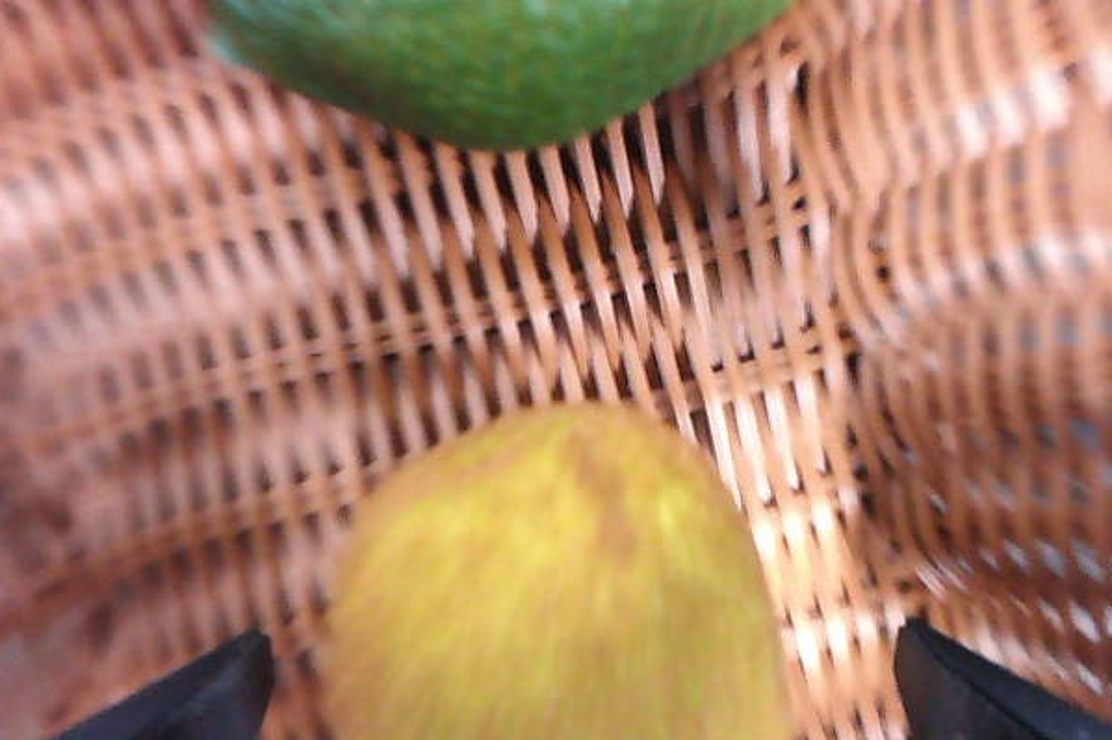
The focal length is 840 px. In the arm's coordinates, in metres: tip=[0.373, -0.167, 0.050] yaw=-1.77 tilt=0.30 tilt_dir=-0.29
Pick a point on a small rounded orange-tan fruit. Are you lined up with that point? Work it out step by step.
Small rounded orange-tan fruit: pixel (567, 651)
Spot straight below the gripper: (594, 649)
Offset right in the image ≈ -0.004 m
Offset up in the image ≈ 0.009 m
Image right, in the arm's axes = (cos(yaw), sin(yaw)) = (cos(-1.77), sin(-1.77)) = (-0.198, -0.980)
Image up, in the arm's axes = (-sin(yaw), cos(yaw)) = (0.980, -0.198)
Move = offset right × image right + offset up × image up = -0.004 × (-0.198, -0.980) + 0.009 × (0.980, -0.198) = (0.010, 0.002) m
New position = tip + move = (0.373, -0.167) + (0.010, 0.002) = (0.383, -0.165) m
Length of the move = √(0.010² + 0.002²) = 0.010 m
Lined up (within 0.02 m)? 0.010 < 0.02, so yes
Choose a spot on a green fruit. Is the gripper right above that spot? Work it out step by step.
Green fruit: pixel (491, 56)
Spot straight below the gripper: (594, 649)
Offset right in the image ≈ -0.012 m
Offset up in the image ≈ 0.073 m
Image right, in the arm's axes = (cos(yaw), sin(yaw)) = (cos(-1.77), sin(-1.77)) = (-0.198, -0.980)
Image up, in the arm's axes = (-sin(yaw), cos(yaw)) = (0.980, -0.198)
Move = offset right × image right + offset up × image up = -0.012 × (-0.198, -0.980) + 0.073 × (0.980, -0.198) = (0.074, -0.003) m
New position = tip + move = (0.373, -0.167) + (0.074, -0.003) = (0.447, -0.170) m
Length of the move = √(0.074² + (-0.003)²) = 0.074 m
Lined up (within 0.02 m)? 0.074 ≥ 0.02, so no
